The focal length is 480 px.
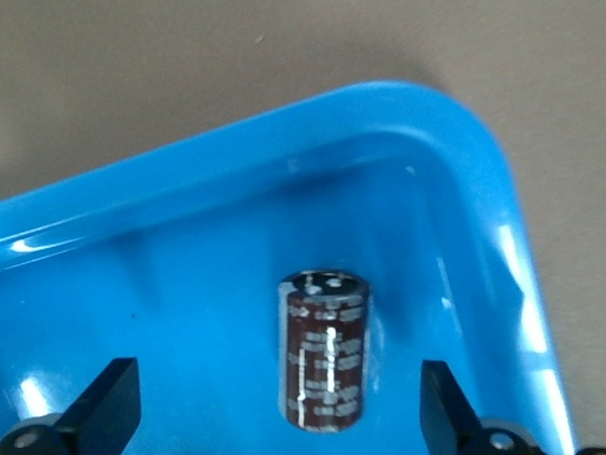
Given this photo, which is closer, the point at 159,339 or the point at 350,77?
the point at 350,77

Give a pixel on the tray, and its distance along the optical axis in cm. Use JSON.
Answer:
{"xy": [480, 168], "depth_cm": 12.8}

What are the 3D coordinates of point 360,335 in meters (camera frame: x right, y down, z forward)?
(0.018, 0.034, 0.155)

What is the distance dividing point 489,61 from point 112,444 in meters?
0.160

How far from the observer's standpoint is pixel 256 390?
0.193 meters

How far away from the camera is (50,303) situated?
20.0cm

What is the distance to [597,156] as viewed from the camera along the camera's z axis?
15.2 centimetres

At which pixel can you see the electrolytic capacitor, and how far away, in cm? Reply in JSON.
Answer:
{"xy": [324, 349], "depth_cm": 15.2}

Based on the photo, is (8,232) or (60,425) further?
(8,232)

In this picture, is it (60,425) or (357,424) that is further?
(357,424)

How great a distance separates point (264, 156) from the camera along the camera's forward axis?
0.138m

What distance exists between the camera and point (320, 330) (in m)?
0.151

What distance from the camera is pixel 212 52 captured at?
0.167 metres

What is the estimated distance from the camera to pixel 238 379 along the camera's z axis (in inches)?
7.60

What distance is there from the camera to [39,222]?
6.22 inches

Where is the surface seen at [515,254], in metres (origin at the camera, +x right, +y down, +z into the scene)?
(0.058, 0.007, 0.131)

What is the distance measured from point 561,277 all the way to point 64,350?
19.6 centimetres

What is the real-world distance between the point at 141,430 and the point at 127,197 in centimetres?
11.2

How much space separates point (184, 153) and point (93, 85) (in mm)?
64
